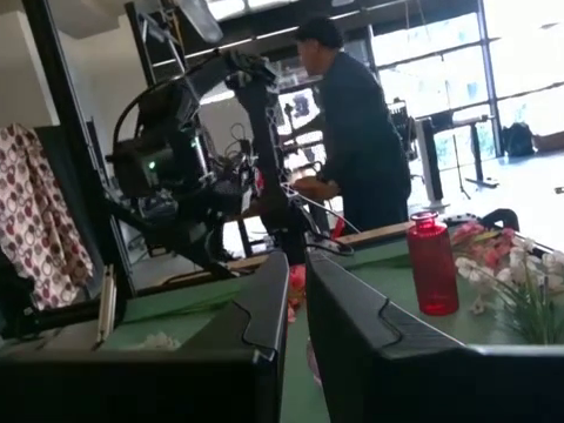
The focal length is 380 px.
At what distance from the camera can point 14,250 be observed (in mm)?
2610

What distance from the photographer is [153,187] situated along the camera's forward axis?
0.492 m

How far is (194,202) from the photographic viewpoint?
55.9 centimetres

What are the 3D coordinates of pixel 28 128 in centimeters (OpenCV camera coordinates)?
(-206.0, -67.4, 298.3)

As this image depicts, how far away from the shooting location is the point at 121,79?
3.494 metres

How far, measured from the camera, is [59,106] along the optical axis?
688 mm

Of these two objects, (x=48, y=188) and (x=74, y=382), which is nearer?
(x=74, y=382)

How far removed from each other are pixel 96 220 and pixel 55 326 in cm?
24.2

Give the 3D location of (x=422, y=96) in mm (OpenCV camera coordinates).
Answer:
(1322, -1083, 3624)

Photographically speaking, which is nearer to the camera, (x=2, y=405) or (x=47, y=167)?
(x=2, y=405)

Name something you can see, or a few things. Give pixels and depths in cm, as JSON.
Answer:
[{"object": "person", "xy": [355, 118], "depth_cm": 133.6}]

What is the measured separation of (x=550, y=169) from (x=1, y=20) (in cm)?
488.2

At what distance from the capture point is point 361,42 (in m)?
3.653

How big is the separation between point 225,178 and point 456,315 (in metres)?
0.366

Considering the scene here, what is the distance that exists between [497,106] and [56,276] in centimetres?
410.9

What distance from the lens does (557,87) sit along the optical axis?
3.429 meters

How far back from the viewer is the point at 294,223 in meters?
0.759

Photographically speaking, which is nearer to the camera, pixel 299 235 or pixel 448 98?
pixel 299 235
